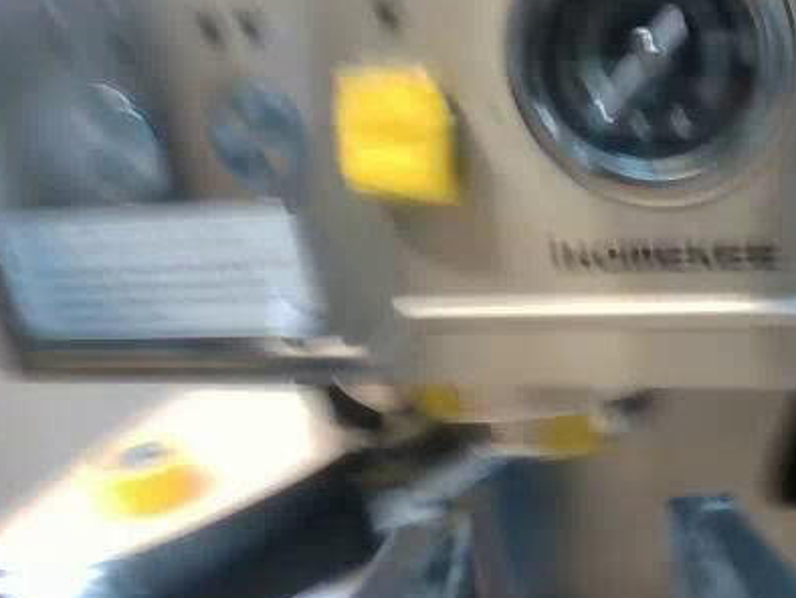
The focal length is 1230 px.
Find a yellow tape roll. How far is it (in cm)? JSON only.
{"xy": [148, 479], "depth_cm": 69.8}
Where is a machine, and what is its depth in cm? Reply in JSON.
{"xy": [750, 132], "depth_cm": 21.0}
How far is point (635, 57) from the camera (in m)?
0.211
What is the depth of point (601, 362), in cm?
23.3
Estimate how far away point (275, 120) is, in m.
0.237
